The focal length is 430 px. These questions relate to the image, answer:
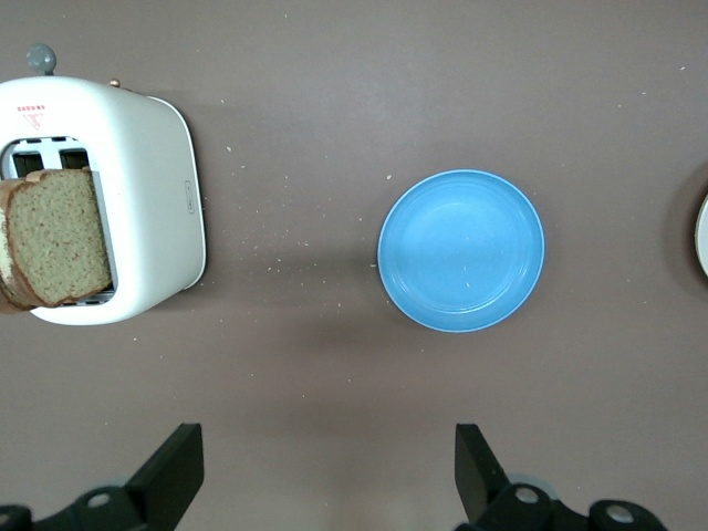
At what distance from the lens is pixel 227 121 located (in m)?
0.509

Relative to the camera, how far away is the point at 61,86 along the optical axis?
1.161 feet

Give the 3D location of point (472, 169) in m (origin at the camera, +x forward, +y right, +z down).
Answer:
(0.512, 0.138, -0.121)

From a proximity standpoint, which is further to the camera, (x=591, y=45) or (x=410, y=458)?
(x=410, y=458)

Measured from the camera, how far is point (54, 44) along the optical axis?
0.495m

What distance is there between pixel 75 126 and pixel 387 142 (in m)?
0.313

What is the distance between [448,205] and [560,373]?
0.274m

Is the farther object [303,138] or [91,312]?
[303,138]

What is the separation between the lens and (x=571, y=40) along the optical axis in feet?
1.562

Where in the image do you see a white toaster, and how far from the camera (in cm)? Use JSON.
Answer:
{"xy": [149, 205], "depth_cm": 40.3}

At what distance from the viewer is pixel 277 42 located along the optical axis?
1.598 feet

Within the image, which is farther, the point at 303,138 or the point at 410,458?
the point at 410,458

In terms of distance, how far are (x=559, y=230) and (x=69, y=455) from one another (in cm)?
75.2

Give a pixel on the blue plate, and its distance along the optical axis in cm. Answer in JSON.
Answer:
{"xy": [461, 250], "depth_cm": 52.9}

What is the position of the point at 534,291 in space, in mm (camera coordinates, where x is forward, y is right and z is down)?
(544, 225, 27)

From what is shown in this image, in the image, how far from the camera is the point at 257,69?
49.4cm

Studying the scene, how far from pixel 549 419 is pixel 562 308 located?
0.161 metres

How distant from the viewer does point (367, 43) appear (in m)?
0.484

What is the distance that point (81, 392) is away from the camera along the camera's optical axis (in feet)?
1.970
